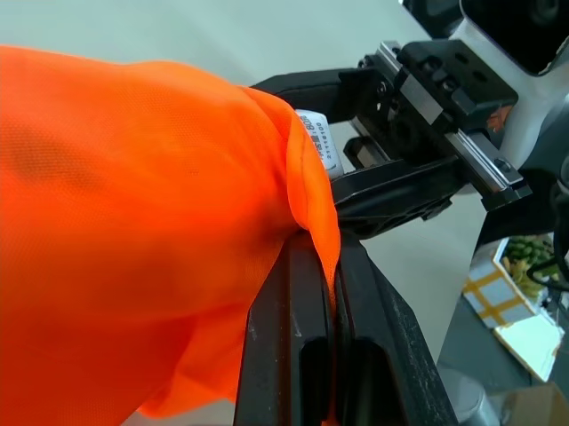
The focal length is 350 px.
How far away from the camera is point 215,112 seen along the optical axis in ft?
0.271

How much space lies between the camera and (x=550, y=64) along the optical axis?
104 millimetres

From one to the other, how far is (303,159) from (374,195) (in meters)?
0.028

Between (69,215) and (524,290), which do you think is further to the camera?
(524,290)

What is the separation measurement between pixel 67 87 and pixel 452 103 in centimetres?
10.8

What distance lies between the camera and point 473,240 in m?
0.318

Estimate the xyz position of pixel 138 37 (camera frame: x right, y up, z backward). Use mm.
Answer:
(-89, 107, -209)

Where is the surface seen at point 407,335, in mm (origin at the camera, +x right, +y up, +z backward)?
(21, -21, -61)

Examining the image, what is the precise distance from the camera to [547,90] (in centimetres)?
12.0

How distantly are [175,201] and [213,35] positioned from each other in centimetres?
21.8

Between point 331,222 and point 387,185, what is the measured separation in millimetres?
34

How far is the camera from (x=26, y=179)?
0.229 ft

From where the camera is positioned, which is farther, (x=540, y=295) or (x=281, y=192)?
(x=540, y=295)

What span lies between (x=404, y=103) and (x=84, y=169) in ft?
0.348

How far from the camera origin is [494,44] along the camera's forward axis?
0.378 ft

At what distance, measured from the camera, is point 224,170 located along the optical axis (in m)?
0.085

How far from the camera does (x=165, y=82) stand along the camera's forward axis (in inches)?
3.24

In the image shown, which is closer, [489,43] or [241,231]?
[241,231]

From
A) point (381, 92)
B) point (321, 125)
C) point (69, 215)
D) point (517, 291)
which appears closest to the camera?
point (69, 215)

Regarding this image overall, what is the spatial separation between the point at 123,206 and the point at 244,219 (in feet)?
0.093

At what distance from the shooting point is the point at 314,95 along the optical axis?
0.122 metres

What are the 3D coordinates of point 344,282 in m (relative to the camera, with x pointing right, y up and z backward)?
(0.012, -0.013, -0.068)

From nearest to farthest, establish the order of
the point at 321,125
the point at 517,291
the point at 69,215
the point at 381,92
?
the point at 69,215
the point at 321,125
the point at 381,92
the point at 517,291
